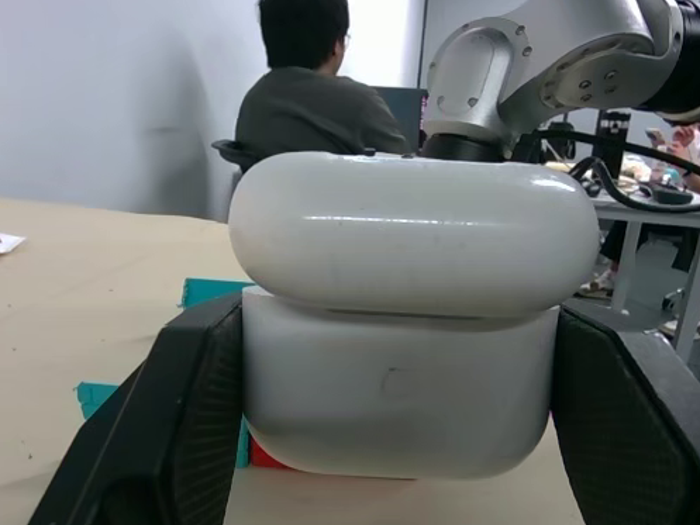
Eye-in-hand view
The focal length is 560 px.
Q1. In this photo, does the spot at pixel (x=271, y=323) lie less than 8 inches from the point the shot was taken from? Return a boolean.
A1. True

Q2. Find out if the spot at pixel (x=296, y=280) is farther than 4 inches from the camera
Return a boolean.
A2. False

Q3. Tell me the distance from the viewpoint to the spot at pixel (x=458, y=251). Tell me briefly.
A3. Close to 2.9 inches.

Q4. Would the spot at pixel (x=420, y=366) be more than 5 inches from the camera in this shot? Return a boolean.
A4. False

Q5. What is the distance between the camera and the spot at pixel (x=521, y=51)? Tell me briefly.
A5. 12.0 inches or so.

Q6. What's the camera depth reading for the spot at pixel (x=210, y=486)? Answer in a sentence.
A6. It's roughly 2.8 inches from the lens.

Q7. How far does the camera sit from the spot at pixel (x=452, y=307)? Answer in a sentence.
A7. The camera is 3.1 inches from the spot at pixel (x=452, y=307).

